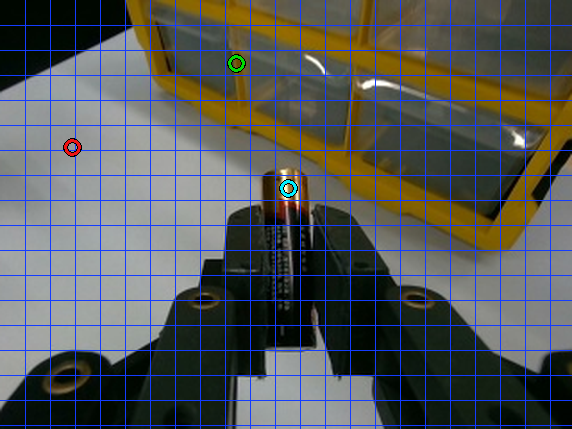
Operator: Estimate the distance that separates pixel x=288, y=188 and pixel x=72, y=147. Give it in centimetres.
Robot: Around 36.5 centimeters, point to point.
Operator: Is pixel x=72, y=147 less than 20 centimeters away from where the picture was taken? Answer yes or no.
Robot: no
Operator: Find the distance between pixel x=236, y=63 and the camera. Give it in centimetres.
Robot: Its depth is about 34.5 centimeters.
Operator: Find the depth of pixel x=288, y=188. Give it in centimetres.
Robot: It's about 11.3 centimeters away.
